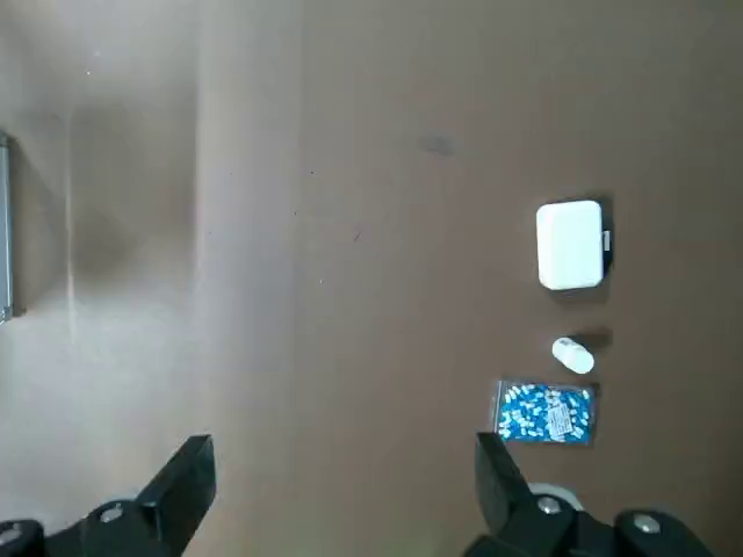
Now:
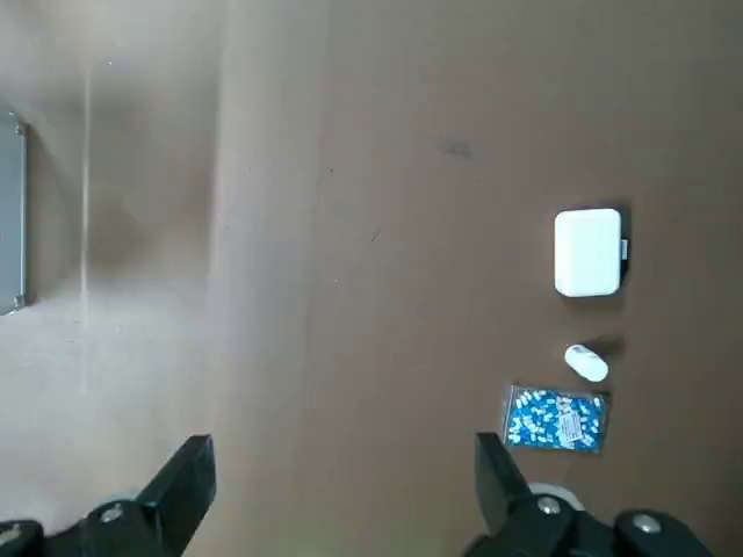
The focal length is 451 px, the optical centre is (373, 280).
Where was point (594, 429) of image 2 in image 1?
[584, 422]
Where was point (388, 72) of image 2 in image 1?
[365, 73]
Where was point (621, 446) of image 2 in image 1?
[612, 437]
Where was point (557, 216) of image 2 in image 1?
[539, 209]
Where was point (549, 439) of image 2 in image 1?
[539, 432]
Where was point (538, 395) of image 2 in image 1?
[526, 389]
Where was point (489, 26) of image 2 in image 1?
[463, 23]
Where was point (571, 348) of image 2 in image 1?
[558, 341]
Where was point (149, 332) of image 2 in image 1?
[137, 339]
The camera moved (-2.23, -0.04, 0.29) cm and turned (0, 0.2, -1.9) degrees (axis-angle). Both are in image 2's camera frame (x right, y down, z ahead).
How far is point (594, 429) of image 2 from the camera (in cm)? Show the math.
Same point in image 1: (584, 422)
Lens distortion: small
With the camera's turn undone = (584, 422) rotated by (0, -0.2, 1.9) degrees = (577, 429)
Shift in x = 577 - 594 = -17 px
Pixels from centre = 577 - 373 = 204 px
Depth = (focal length · move right - pixels from centre · move ahead) / shift = (451 · (-2.23) - 204 · 0.29) / (-17) = (-1005.73 - 59.16) / (-17) = -1064.89 / (-17) = 62.6 cm
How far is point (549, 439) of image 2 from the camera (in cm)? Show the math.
Same point in image 1: (539, 432)
Lens distortion: small
With the camera's turn undone = (539, 432) rotated by (0, -0.2, 1.9) degrees = (532, 437)
Shift in x = 532 - 549 = -17 px
Pixels from centre = 532 - 373 = 159 px
Depth = (focal length · move right - pixels from centre · move ahead) / shift = (451 · (-2.23) - 159 · 0.29) / (-17) = (-1005.73 - 46.11) / (-17) = -1051.84 / (-17) = 61.9 cm
